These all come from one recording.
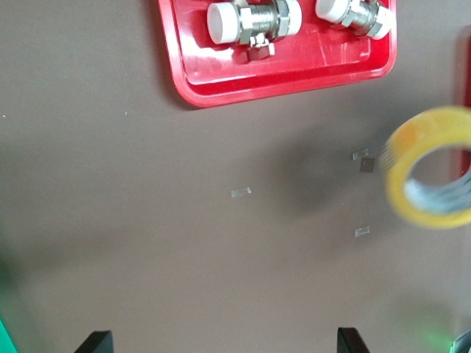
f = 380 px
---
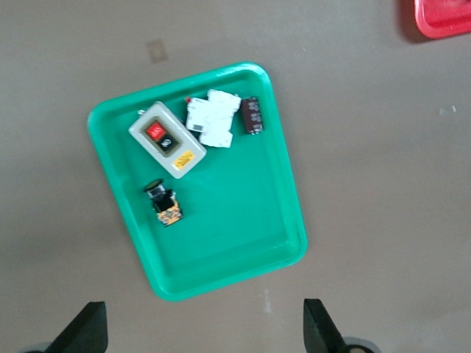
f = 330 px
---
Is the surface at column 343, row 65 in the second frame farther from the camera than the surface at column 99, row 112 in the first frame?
Yes
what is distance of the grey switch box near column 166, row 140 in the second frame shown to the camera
45.1cm
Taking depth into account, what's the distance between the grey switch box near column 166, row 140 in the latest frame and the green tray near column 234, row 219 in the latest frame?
17.9cm
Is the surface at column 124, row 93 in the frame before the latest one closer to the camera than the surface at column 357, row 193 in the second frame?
Yes
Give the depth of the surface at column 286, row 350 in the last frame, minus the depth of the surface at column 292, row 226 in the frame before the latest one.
8.9cm
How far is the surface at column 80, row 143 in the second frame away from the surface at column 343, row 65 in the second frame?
41.2cm
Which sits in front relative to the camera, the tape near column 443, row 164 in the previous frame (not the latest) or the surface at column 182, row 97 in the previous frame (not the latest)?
The surface at column 182, row 97 in the previous frame (not the latest)
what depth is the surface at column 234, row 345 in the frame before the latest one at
54.0cm
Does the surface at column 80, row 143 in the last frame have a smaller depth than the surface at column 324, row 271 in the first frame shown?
Yes
